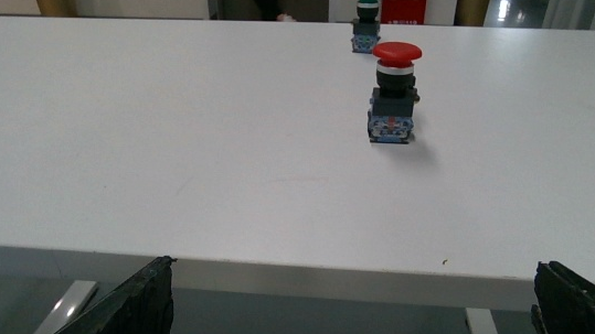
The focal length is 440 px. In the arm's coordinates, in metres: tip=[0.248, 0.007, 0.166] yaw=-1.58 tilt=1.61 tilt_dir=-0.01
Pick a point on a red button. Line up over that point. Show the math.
Red button: at (394, 94)
Spot straight below the gripper: below the image
Error right in the image ≈ 0.053 m
Error up in the image ≈ 0.246 m
Image right, in the arm's axes = (cos(yaw), sin(yaw)) = (cos(-1.58), sin(-1.58)) = (-0.009, -1.000)
Image up, in the arm's axes = (-sin(yaw), cos(yaw)) = (1.000, -0.009)
Move = error right × image right + error up × image up = 0.053 × (-0.009, -1.000) + 0.246 × (1.000, -0.009) = (0.246, -0.055) m
New position = tip + move = (0.248, 0.007) + (0.246, -0.055) = (0.494, -0.048) m
Distance to move = √(0.246² + (-0.055)²) = 0.252 m
Lined up before the move (within 0.02 m)? 0.252 ≥ 0.02, so no
